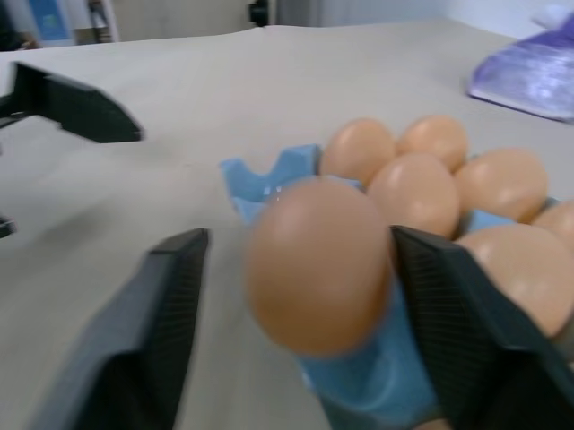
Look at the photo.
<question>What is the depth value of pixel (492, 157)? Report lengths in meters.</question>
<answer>0.168 m</answer>
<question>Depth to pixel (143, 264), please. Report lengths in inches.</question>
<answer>3.0 in</answer>
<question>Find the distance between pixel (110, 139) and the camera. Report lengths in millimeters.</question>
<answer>196 mm</answer>
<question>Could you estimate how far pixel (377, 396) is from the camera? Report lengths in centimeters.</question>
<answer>8.8 cm</answer>
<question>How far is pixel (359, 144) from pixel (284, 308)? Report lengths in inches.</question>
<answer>4.7 in</answer>
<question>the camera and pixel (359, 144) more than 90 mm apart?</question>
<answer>yep</answer>
